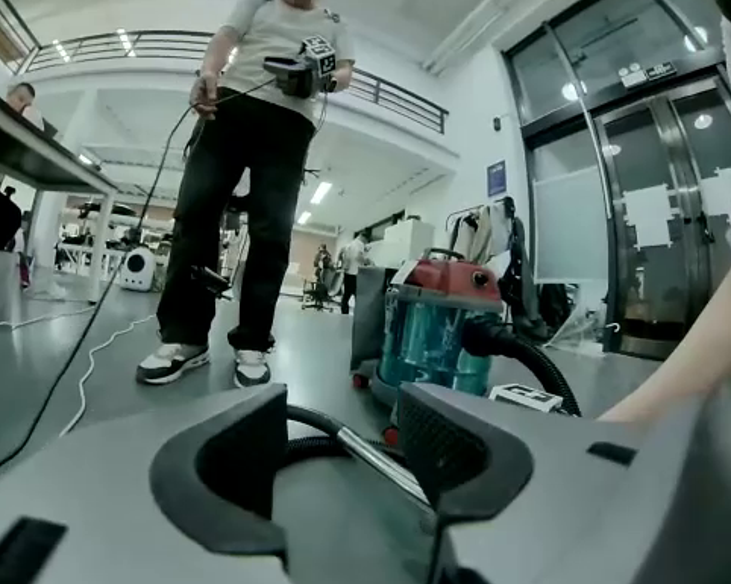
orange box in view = False
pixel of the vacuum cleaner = column 449, row 328
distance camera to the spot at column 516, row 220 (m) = 2.25
